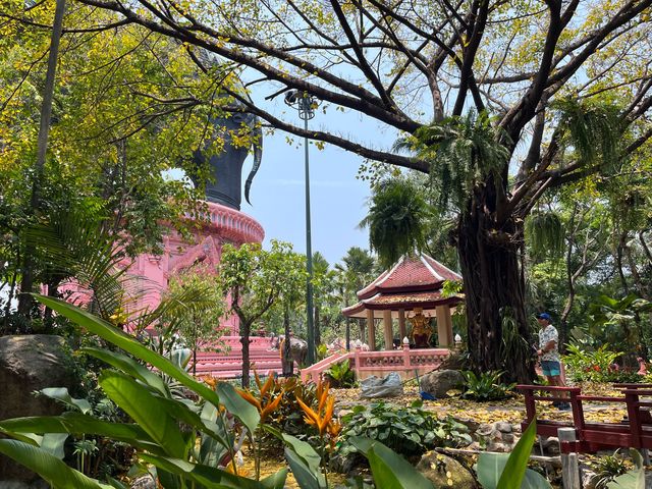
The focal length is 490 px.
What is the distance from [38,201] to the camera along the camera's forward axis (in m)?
5.20

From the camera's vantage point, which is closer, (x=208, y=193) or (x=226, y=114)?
(x=226, y=114)

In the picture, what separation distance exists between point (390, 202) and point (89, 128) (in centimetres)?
558

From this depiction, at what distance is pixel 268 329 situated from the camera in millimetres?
42500

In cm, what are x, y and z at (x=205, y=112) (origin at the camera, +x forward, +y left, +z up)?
(912, 226, 247)

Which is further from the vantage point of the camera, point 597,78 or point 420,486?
point 597,78

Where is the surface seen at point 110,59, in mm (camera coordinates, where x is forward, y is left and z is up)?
(9117, 4026, 3455)

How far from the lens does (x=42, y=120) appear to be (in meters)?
5.35

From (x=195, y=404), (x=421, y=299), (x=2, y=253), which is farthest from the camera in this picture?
(x=421, y=299)

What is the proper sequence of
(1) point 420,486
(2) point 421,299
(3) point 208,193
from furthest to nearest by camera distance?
1. (3) point 208,193
2. (2) point 421,299
3. (1) point 420,486

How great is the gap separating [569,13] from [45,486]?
314 inches

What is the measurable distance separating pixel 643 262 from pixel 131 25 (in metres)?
25.1

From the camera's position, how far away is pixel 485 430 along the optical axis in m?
5.34

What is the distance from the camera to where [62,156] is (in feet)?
28.4

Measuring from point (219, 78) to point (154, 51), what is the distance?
235 cm

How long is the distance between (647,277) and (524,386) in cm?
2493

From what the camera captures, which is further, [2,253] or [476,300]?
[476,300]

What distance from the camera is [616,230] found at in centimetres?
993

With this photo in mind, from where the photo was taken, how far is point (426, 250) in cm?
1087

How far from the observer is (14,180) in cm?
557

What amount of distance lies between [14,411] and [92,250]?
1560 mm

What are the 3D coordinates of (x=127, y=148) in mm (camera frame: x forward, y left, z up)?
(9578, 3890, 1890)

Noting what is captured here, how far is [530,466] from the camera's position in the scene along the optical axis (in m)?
4.67
